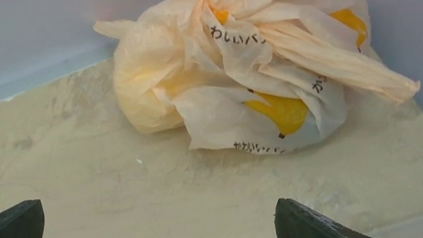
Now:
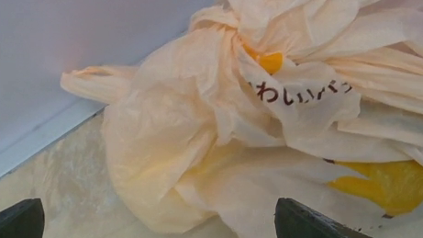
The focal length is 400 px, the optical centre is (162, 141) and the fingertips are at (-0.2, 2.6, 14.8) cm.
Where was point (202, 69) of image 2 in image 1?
[182, 11]
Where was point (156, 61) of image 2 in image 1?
[157, 6]
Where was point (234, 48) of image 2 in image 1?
[203, 6]
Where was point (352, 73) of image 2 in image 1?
[269, 34]
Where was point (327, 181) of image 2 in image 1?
[244, 100]
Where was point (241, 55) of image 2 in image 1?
[206, 10]
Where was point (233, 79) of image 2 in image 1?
[199, 23]
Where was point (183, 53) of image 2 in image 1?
[174, 3]
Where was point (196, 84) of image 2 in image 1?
[177, 20]
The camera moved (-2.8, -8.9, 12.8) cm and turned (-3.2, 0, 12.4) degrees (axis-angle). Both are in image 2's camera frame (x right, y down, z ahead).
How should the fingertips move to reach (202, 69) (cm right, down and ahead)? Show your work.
In image 1: (182, 11)
Lens distortion: small
Corrected for the turn = (182, 11) rotated by (3.2, 0, -12.4) degrees = (151, -15)
Disparity in y = -15 − 69 = -84 px
Pixels from centre = -15 − 141 = -156 px
Depth = (focal length × move down − pixels from centre × move ahead) / disparity = (400 × (-8.9) − (-156) × 12.8) / (-84) = (-3560 − (-1996.8)) / (-84) = -1563.2 / (-84) = 18.6 cm
Right of the camera = (x − centre x) × depth / focal length = (202 − 162) × 18.6 / 400 = 1.9 cm
Down from the camera = (y − centre y) × depth / focal length = (69 − 141) × 18.6 / 400 = -3.3 cm
From the fingertips = (right, down, depth) − fingertips = (1.9, -3.3, 18.6) − (-0.2, 2.6, 14.8) = (2.1, -5.9, 3.8) cm
Between the fingers? no
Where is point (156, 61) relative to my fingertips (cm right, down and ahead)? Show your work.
In image 1: (157, 6)
Lens distortion: small
Corrected for the turn = (157, 6) rotated by (3.2, 0, -12.4) degrees = (125, -15)
Disparity in y = -15 − 61 = -76 px
Pixels from centre = -15 − 141 = -156 px
Depth = (focal length × move down − pixels from centre × move ahead) / disparity = (400 × (-8.9) − (-156) × 12.8) / (-76) = (-3560 − (-1996.8)) / (-76) = -1563.2 / (-76) = 20.6 cm
Right of the camera = (x − centre x) × depth / focal length = (156 − 162) × 20.6 / 400 = -0.3 cm
Down from the camera = (y − centre y) × depth / focal length = (61 − 141) × 20.6 / 400 = -4.1 cm
From the fingertips = (right, down, depth) − fingertips = (-0.3, -4.1, 20.6) − (-0.2, 2.6, 14.8) = (-0.1, -6.7, 5.8) cm
Between the fingers? no
